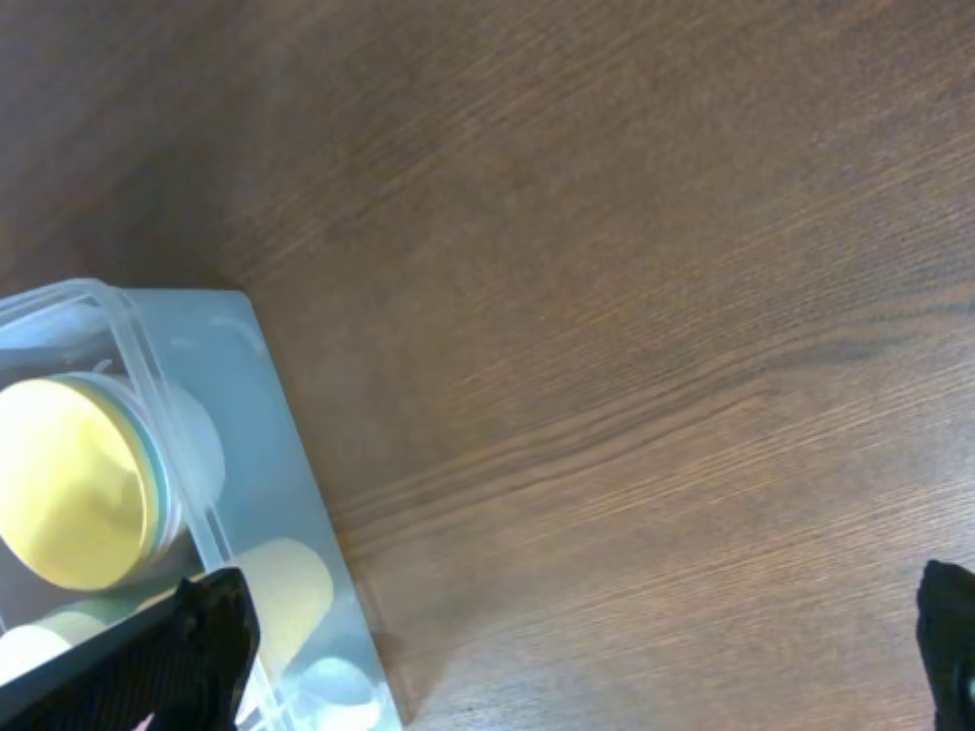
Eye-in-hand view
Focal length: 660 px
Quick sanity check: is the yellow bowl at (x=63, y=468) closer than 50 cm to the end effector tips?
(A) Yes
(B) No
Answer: (A)
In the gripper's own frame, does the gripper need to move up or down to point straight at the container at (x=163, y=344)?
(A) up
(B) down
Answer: (B)
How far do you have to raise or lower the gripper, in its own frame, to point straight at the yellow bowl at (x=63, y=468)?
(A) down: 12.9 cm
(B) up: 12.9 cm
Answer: (A)
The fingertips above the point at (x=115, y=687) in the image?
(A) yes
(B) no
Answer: (A)
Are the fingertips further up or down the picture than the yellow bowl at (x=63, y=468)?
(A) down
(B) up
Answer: (A)
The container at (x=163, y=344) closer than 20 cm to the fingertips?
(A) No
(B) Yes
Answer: (A)
